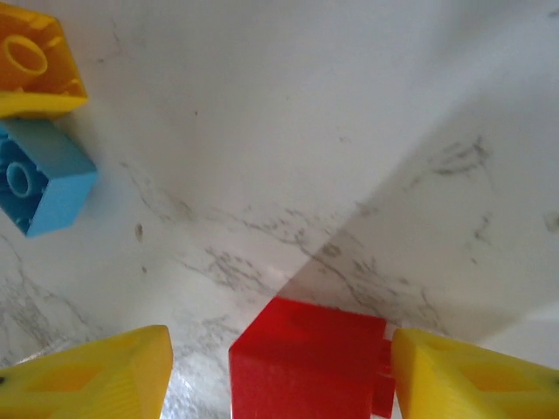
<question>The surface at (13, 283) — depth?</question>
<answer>7.2 inches</answer>
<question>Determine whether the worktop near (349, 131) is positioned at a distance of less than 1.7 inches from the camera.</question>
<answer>no</answer>
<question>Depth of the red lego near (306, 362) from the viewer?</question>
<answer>3.5 inches</answer>
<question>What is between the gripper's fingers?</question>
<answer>Block</answer>
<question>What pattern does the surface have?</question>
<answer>Marble</answer>
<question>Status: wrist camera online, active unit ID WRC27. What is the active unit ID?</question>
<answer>It is WRC27.</answer>
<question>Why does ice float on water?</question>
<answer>Ice floats because it is less dense than liquid water.</answer>
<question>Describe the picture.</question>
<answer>A red toy block sits between two yellow gripper fingers on a white marbled surface, with a blue and a yellow block at the upper left.</answer>
